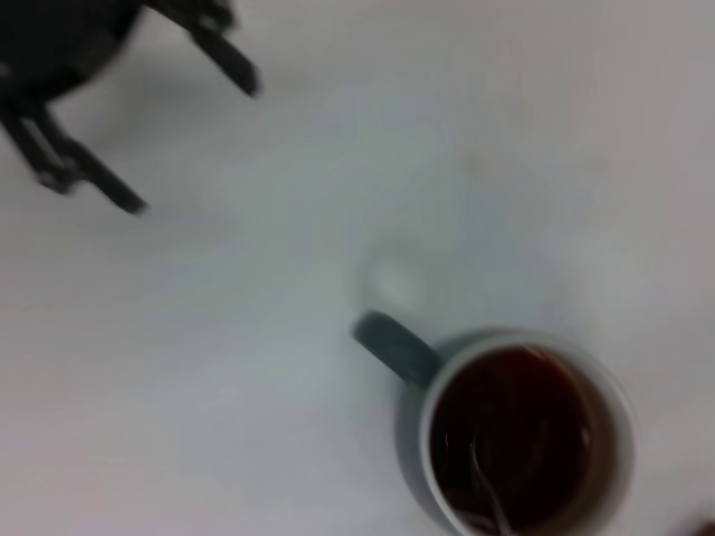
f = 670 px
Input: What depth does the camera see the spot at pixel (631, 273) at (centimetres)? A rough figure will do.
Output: 34 cm
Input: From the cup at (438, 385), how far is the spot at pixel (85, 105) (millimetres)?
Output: 240 mm
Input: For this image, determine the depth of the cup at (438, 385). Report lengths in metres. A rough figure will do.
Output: 0.25 m
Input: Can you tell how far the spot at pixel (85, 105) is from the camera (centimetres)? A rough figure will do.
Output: 36 cm
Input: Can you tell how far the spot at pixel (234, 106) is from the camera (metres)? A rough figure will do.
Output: 0.36 m
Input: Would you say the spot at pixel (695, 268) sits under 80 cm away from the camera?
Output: Yes
